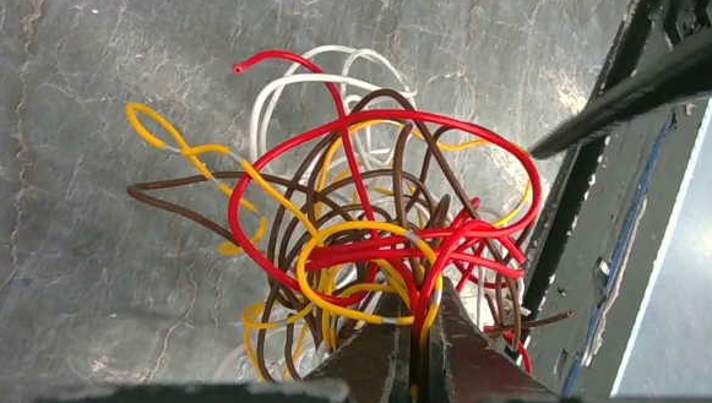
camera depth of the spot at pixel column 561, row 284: 32.4 cm
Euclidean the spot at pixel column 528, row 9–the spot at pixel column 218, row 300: 22.6 cm
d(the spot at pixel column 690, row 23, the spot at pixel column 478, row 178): 26.4 cm
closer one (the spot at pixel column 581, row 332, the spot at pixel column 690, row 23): The spot at pixel column 581, row 332
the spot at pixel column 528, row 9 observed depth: 29.1 cm
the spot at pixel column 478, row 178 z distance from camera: 27.6 cm
